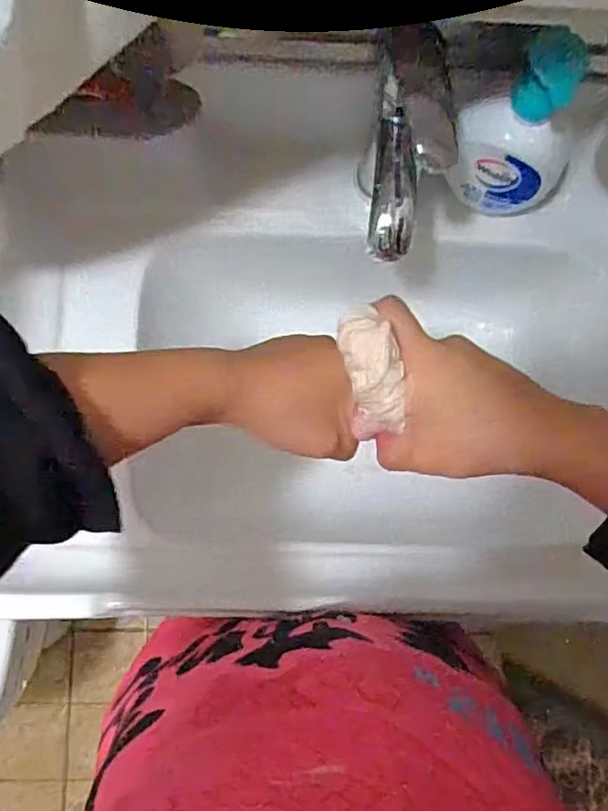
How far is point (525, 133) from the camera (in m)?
0.48
